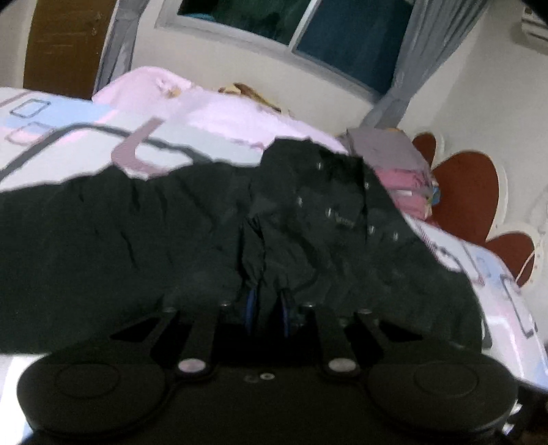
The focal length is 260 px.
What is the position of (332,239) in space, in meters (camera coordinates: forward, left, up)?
(0.276, -0.073, -0.007)

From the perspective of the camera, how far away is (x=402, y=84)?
4.492 feet

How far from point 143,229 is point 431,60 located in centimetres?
204.9

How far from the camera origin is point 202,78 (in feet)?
4.52

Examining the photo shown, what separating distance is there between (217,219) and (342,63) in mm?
1736

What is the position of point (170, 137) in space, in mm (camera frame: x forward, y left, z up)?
(337, 141, 142)

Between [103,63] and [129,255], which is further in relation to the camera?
[103,63]

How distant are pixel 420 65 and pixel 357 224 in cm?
177.6

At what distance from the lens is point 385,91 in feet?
4.98

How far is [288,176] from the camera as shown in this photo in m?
0.32

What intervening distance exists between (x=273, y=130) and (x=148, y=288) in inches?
21.37

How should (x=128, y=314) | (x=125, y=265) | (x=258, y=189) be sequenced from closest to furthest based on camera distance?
(x=128, y=314) → (x=125, y=265) → (x=258, y=189)

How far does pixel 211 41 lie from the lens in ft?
4.04

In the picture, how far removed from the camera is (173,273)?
0.17m

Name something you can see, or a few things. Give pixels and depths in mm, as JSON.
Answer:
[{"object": "pink pillow", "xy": [192, 103], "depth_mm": 639}, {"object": "black shirt", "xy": [192, 233], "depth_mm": 200}]

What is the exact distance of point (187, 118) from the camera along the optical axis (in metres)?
0.54

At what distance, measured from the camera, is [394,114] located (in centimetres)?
153.3

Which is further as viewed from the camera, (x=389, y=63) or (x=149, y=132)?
(x=389, y=63)
